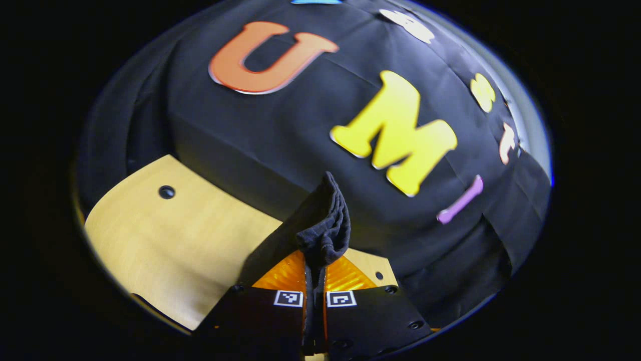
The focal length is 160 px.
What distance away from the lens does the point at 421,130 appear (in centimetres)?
36.8

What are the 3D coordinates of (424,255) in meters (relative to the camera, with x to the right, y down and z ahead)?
(0.721, 0.560, 0.815)

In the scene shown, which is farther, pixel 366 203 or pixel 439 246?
pixel 439 246

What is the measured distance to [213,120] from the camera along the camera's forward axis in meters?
0.34

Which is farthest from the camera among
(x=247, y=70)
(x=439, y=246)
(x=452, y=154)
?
(x=439, y=246)

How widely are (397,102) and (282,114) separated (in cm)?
29.6

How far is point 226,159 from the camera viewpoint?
0.40 meters

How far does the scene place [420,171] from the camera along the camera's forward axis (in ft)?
1.45

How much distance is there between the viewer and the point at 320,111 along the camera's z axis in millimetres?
348

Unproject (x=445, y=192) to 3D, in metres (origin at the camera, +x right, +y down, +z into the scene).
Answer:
(0.519, 0.045, 0.507)

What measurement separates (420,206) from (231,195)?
2.270 ft

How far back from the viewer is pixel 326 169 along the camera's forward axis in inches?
16.77

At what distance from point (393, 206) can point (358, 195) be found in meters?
0.15

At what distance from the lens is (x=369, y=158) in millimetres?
415

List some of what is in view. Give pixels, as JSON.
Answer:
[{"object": "table", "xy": [165, 235]}, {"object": "bunched cuffs", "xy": [325, 225]}]

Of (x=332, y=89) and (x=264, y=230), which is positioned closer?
(x=332, y=89)

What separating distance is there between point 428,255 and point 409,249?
1.064 ft

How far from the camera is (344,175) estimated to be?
43.5cm
